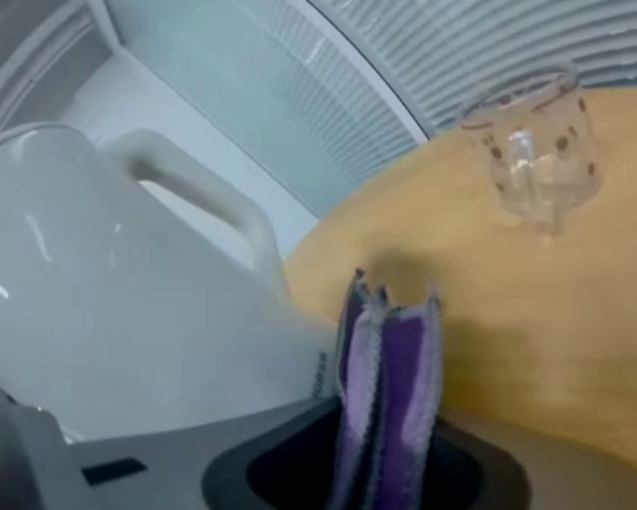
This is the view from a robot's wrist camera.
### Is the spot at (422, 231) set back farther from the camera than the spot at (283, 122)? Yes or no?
No

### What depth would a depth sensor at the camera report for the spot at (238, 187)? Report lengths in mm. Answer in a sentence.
Its depth is about 1472 mm.

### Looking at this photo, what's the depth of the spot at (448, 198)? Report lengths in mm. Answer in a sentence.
Its depth is about 237 mm.

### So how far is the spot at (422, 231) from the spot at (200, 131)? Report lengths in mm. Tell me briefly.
Approximately 1561 mm.

